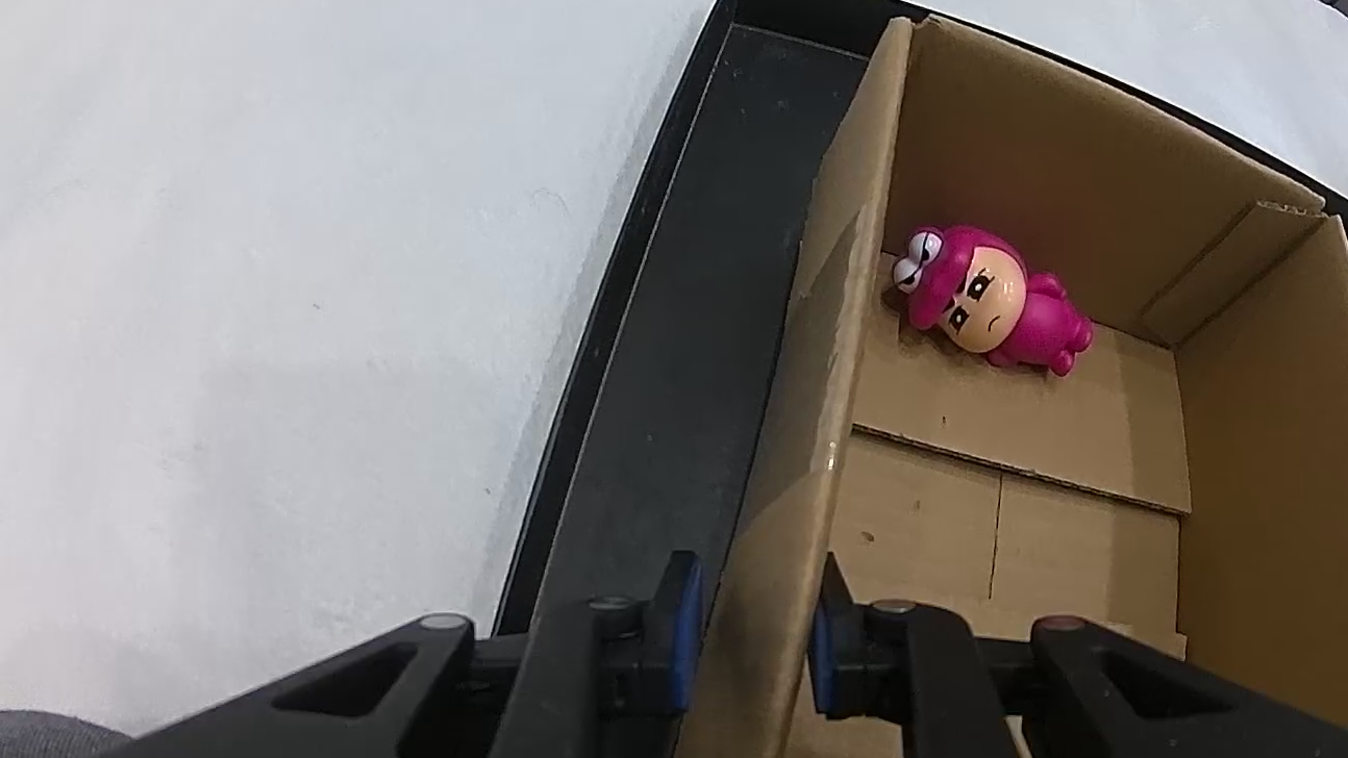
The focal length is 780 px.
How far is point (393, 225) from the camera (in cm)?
21.8
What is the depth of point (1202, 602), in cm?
19.7
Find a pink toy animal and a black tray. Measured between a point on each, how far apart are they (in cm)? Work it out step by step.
Pink toy animal: pixel (965, 280), depth ≈ 20.1 cm
Black tray: pixel (647, 459), depth ≈ 20.3 cm
Gap in the image plane ≈ 9.7 cm
Depth gap = 20.3 - 20.1 = 0.2 cm
Distance = sqrt(gap in the image plane^2 + depth gap^2) = sqrt(9.7^2 + 0.2^2) = 9.7 cm
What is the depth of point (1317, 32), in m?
0.405
